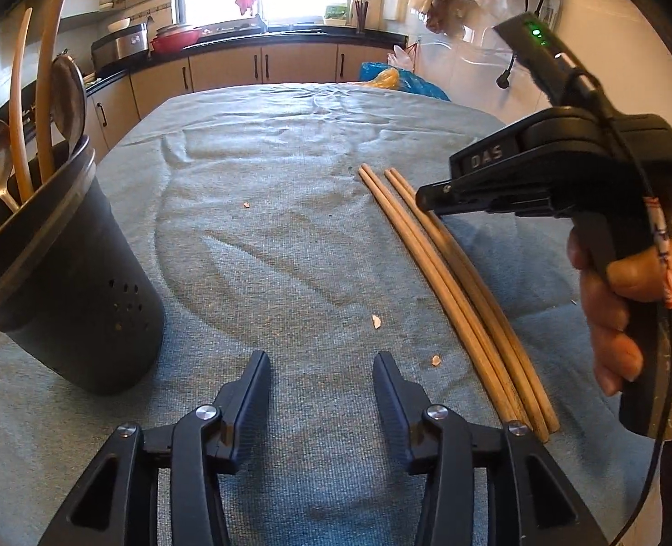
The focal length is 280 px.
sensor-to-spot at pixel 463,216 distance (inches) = 8.5
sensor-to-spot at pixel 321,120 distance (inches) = 12.3
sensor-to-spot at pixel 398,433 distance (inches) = 2.8
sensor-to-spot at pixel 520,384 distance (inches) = 4.6
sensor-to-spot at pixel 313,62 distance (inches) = 42.6
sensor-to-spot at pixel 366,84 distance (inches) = 28.7
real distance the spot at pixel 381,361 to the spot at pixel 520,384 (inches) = 3.3
